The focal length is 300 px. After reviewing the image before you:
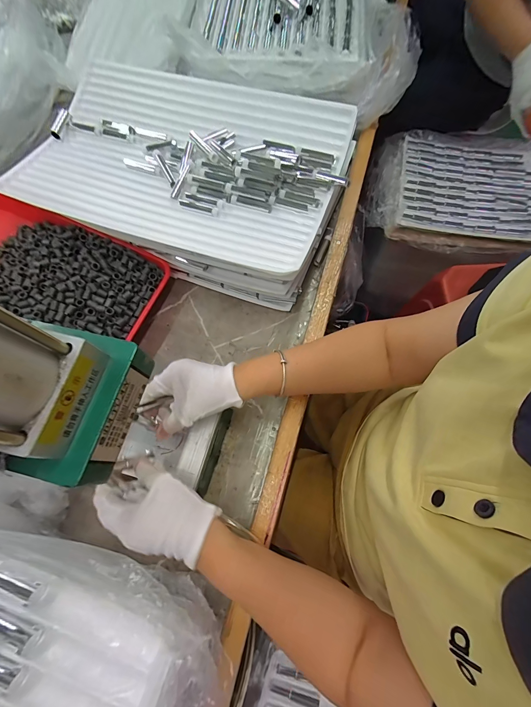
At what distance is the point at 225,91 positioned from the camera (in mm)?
551

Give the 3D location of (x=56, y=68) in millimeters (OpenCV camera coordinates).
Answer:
(-445, -609, 736)

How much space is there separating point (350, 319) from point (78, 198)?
95.6 cm

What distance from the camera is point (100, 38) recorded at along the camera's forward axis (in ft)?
2.600

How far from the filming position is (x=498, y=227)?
2.543 feet

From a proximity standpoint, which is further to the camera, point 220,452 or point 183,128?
point 183,128

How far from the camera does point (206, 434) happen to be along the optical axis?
1.305 feet

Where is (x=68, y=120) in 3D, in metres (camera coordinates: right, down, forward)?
(-0.339, -0.402, 0.586)

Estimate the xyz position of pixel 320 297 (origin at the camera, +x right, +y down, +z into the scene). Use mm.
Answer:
(94, -87, 498)

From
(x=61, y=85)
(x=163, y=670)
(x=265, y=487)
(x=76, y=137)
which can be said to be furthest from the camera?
(x=61, y=85)

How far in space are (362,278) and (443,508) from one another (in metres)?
0.942

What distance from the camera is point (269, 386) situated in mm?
363

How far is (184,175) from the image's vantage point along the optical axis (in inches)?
19.94

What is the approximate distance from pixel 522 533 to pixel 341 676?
221mm

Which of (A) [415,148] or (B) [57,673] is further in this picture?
(A) [415,148]

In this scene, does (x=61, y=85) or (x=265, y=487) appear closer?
(x=265, y=487)

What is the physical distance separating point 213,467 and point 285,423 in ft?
0.386

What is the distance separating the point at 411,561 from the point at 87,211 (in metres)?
0.602

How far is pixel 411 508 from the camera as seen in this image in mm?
233

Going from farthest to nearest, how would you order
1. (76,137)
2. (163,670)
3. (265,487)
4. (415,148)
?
(415,148)
(76,137)
(265,487)
(163,670)

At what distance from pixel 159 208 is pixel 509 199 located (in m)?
0.904

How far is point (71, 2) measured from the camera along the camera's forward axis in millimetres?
889

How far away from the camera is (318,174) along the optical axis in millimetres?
493
